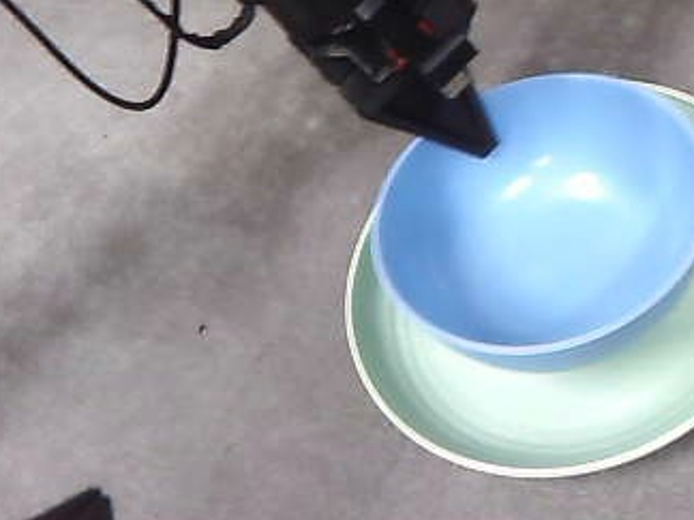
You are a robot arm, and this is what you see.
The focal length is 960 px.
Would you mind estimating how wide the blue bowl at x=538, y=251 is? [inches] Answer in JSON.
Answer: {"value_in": 5.4}
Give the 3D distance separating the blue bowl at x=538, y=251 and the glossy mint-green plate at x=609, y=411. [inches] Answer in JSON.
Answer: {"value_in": 3.3}
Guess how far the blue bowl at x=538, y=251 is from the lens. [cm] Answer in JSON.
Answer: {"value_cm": 44.2}
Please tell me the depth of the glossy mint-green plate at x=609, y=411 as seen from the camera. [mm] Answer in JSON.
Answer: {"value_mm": 400}
